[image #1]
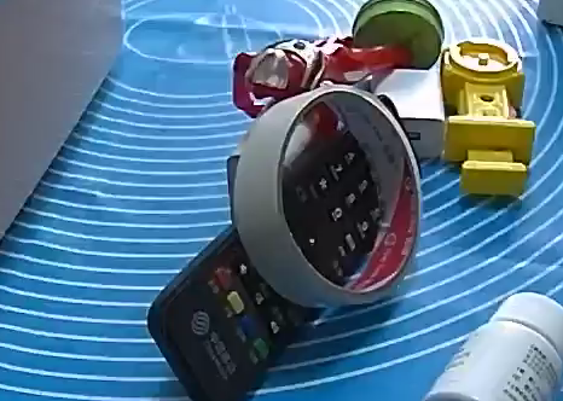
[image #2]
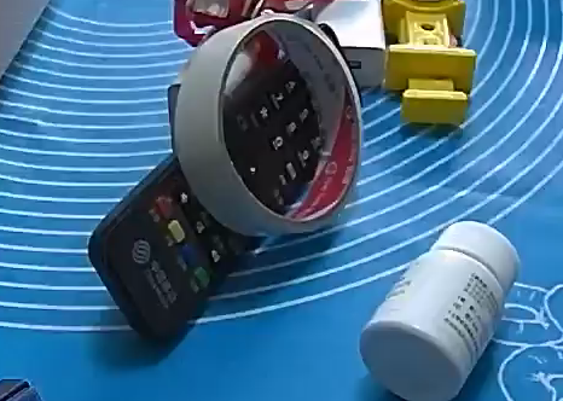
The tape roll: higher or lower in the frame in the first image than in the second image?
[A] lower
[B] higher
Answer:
[A] lower
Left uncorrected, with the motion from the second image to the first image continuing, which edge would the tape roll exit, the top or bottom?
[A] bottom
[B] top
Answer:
[A] bottom
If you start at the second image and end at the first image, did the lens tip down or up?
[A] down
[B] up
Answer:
[B] up
